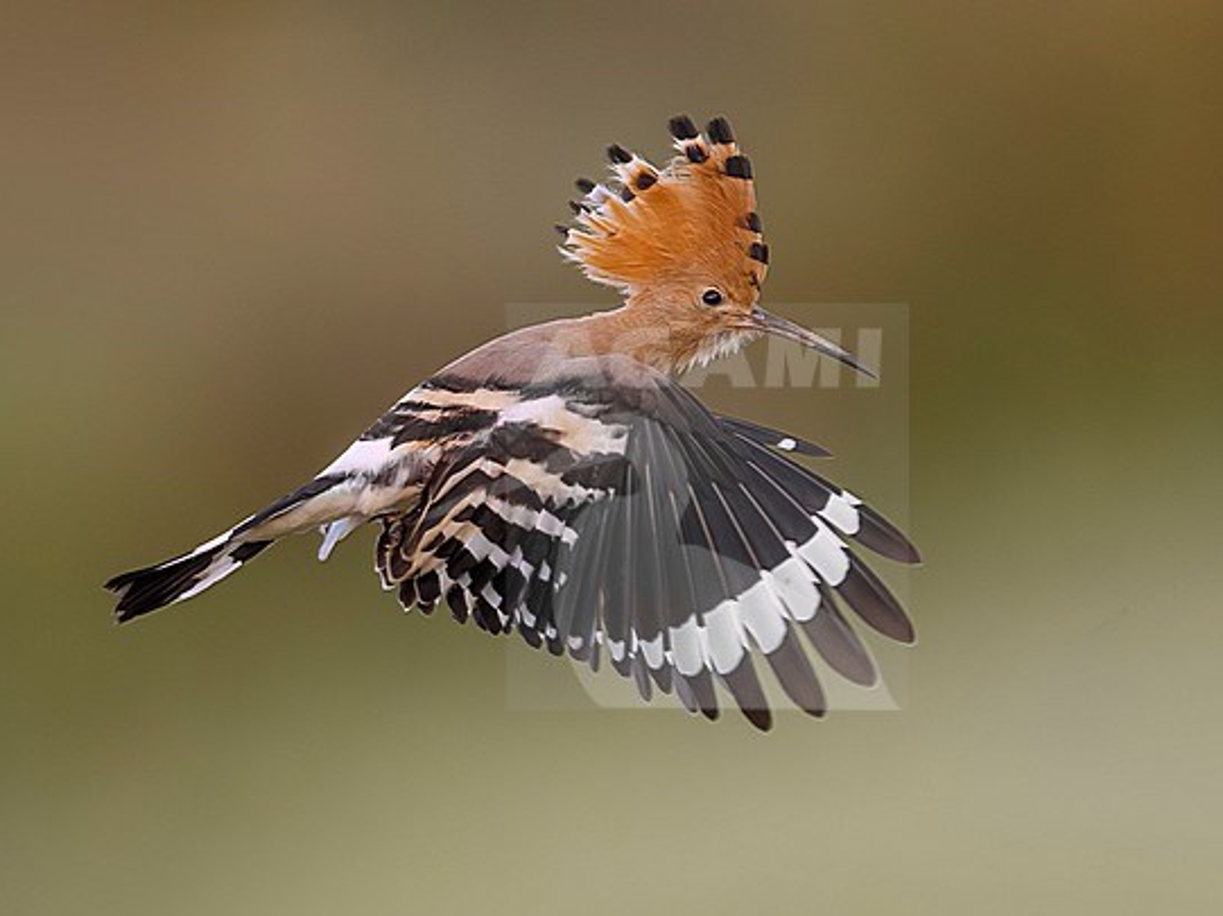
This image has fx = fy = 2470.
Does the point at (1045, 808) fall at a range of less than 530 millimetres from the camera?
No

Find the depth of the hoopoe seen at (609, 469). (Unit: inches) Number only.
32.9

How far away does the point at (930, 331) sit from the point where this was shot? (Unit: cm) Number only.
93.8

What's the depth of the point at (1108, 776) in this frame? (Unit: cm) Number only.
95.9

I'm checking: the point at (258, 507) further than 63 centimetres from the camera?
Yes

